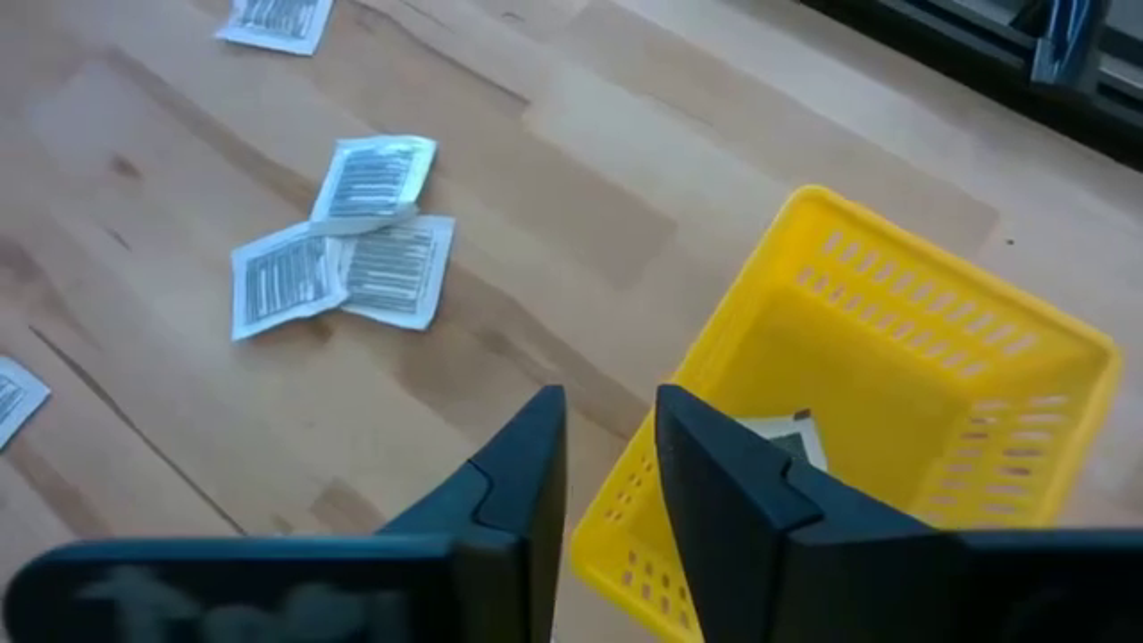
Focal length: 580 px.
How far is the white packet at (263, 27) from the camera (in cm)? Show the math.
Actual size: about 5.8 cm
Endpoints: (222, 27), (324, 27)
Apparent size = 324 - 222 = 102 px
Distance = focal length * actual size / apparent size = 580 * 5.8 / 102 = 33.0 cm
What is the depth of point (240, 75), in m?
0.31
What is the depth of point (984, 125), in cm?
26.9
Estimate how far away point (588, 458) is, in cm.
23.7
